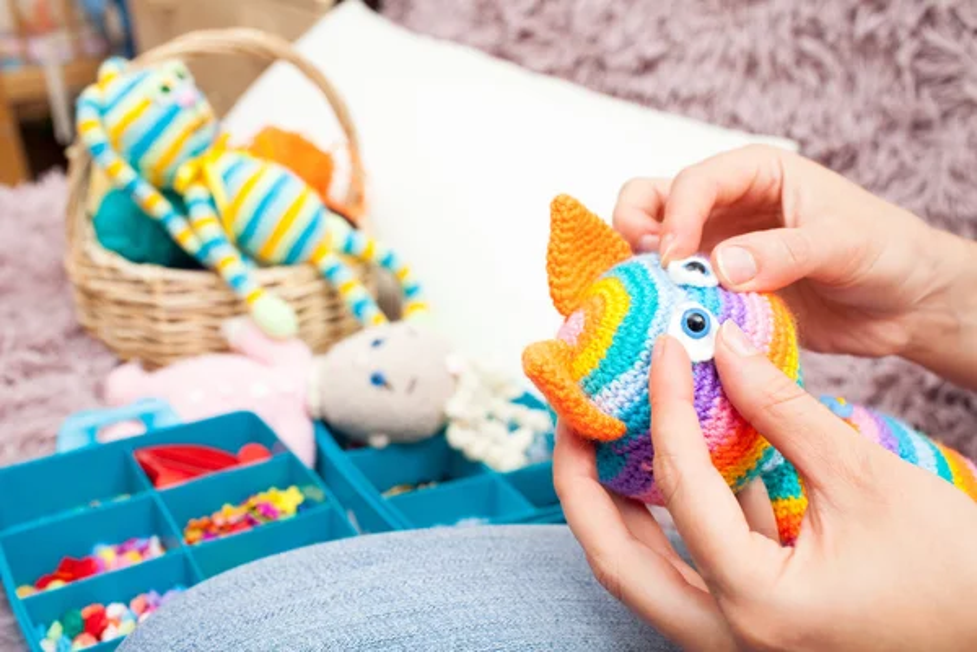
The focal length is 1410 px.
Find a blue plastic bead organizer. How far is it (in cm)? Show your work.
Position in the image: (427, 502)
Edge pixels: (316, 470), (557, 499)
Span in pixels = √((557 - 316)² + (499 - 470)²) = 243 px
True span ≈ 15.8 cm
Depth = focal length × true span / span in pixels = 1410 × 15.8 / 243 = 91.7 cm
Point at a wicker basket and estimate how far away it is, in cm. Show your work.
Position in the image: (196, 297)
Edge pixels: (134, 359), (303, 59)
Span in pixels = √((303 - 134)² + (359 - 59)²) = 344 px
True span ≈ 25.1 cm
Depth = focal length × true span / span in pixels = 1410 × 25.1 / 344 = 102.9 cm
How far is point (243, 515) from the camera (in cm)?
89.5
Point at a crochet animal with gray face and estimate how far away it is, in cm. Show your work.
Position in the image: (385, 385)
Edge pixels: (310, 400), (451, 370)
Span in pixels = √((451 - 310)² + (400 - 370)²) = 144 px
True span ≈ 9.7 cm
Depth = focal length × true span / span in pixels = 1410 × 9.7 / 144 = 95.0 cm
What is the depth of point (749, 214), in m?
0.784
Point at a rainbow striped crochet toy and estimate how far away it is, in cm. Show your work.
Position in the image: (223, 191)
Edge pixels: (87, 90), (383, 318)
Span in pixels = √((383 - 87)² + (318 - 90)²) = 374 px
True span ≈ 27.1 cm
Depth = focal length × true span / span in pixels = 1410 × 27.1 / 374 = 102.2 cm
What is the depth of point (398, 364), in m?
0.944
